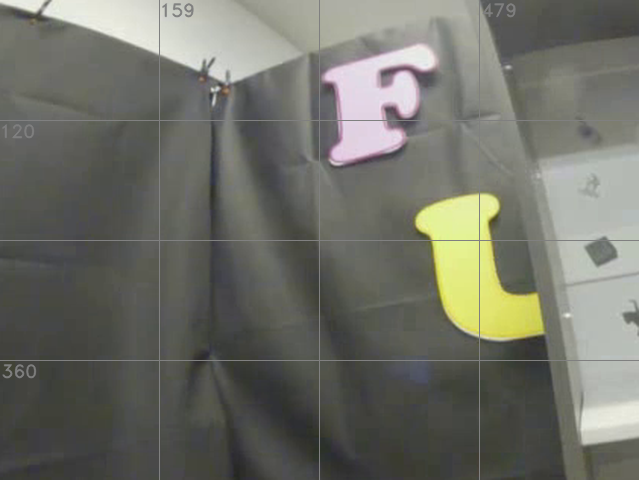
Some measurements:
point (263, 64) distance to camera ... 275 cm
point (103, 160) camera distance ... 111 cm
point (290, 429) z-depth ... 101 cm
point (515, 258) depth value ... 86 cm
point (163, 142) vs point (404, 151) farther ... Point (163, 142)
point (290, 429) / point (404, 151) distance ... 76 cm
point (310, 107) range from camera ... 128 cm
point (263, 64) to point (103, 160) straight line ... 190 cm
